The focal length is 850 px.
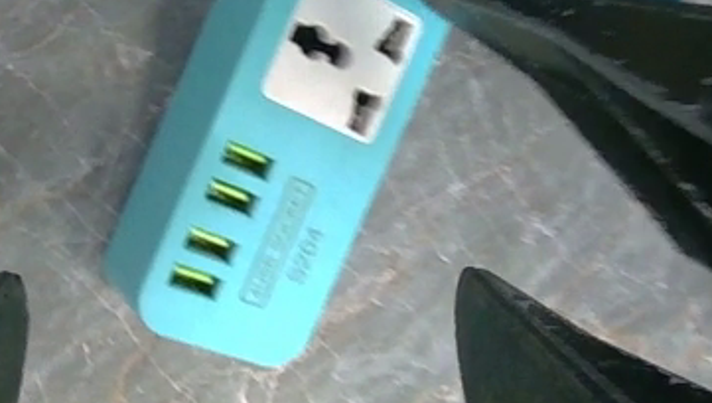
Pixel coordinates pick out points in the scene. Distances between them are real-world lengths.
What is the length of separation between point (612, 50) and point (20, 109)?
13.6 cm

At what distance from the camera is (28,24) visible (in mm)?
194

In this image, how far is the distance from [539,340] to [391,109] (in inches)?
4.33

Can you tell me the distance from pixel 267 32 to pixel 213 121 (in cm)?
2.4

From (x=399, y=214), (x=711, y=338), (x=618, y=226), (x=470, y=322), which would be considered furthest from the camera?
(x=711, y=338)

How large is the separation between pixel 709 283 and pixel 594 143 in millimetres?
193

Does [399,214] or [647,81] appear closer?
[647,81]

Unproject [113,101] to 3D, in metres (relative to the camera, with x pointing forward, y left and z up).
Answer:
(0.209, 0.062, 0.025)

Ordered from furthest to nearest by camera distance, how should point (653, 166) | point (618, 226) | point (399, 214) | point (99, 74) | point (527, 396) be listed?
1. point (618, 226)
2. point (399, 214)
3. point (99, 74)
4. point (653, 166)
5. point (527, 396)

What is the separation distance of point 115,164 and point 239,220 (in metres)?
0.039

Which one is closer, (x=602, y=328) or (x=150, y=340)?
(x=150, y=340)

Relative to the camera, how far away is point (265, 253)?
0.206 metres

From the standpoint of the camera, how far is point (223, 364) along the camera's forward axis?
0.799ft

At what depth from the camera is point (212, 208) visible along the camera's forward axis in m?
0.197

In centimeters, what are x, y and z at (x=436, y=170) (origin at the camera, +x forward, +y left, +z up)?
(26.5, -2.3, 0.9)

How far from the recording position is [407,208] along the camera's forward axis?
10.35 inches

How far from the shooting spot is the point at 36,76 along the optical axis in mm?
198

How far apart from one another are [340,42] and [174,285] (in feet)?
0.228

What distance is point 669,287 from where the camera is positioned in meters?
0.332

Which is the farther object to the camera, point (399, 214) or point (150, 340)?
point (399, 214)

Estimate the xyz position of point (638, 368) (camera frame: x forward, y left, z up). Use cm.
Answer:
(10.5, -3.2, -1.9)

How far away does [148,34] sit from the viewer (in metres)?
0.210

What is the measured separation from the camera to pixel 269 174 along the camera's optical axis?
20.2cm
